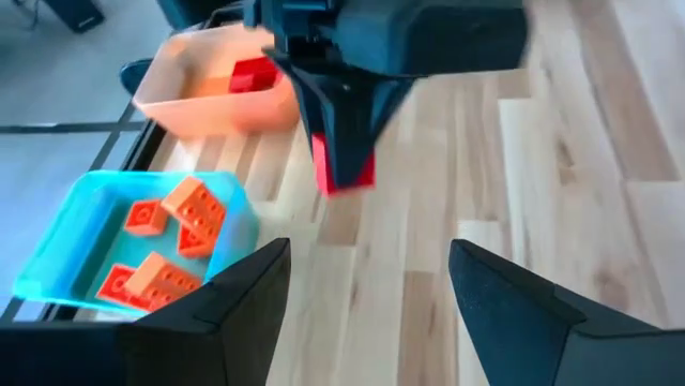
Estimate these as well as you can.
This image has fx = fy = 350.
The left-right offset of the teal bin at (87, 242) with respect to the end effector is twenty-seven centimetres left.
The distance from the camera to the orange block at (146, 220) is thirty-six centimetres.
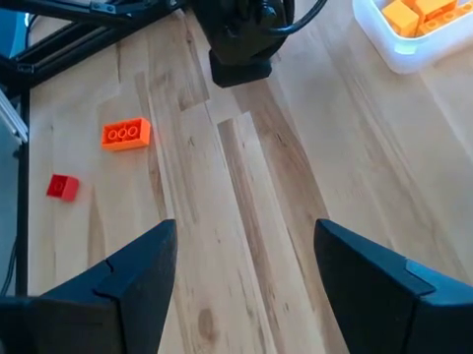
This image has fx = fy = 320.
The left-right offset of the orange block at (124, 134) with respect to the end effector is fourteen centimetres left.
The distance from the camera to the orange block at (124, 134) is forty-three centimetres.
